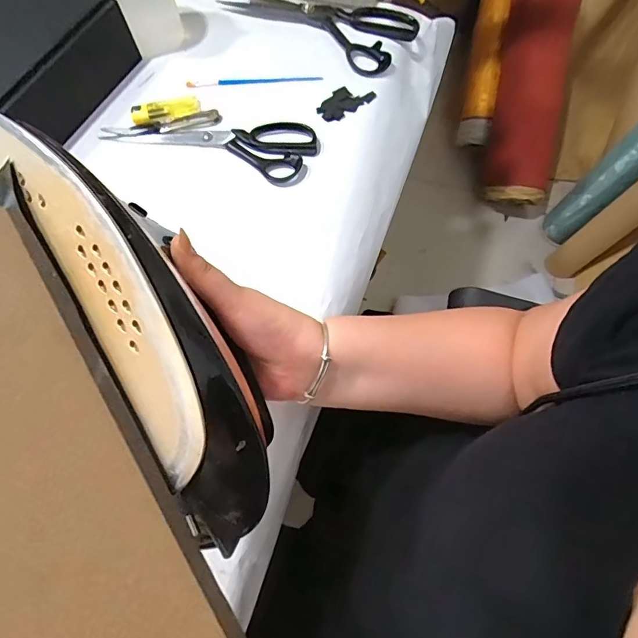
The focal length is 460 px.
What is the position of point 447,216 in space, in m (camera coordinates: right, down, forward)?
(0.364, -0.290, 1.297)

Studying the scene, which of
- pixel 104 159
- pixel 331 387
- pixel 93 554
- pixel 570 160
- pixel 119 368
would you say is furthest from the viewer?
pixel 570 160

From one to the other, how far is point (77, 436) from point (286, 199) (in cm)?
34.9

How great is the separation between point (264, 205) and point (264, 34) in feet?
0.806

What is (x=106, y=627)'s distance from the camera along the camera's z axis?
184mm

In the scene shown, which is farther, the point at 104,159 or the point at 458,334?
the point at 104,159

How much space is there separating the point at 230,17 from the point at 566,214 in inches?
39.43

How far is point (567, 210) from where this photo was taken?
3.988ft

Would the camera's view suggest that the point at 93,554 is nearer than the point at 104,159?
Yes

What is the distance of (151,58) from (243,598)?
613mm

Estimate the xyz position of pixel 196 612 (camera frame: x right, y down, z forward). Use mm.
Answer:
(-56, 134, 209)

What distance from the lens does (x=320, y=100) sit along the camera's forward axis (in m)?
0.545

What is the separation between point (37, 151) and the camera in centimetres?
22.5

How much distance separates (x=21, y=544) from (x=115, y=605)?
46 mm

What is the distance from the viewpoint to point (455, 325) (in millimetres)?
404

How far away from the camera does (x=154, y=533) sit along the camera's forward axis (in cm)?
21.1

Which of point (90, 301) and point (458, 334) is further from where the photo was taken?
point (458, 334)

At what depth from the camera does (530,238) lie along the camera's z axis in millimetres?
1339

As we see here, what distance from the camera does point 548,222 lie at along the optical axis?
1326 millimetres

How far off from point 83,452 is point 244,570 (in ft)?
0.724

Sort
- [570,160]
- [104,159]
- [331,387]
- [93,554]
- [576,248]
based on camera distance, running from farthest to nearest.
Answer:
[570,160], [576,248], [104,159], [331,387], [93,554]

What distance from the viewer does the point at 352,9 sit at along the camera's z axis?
59.2 cm

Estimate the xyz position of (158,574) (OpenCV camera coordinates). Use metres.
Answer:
(-0.072, 0.114, 0.205)
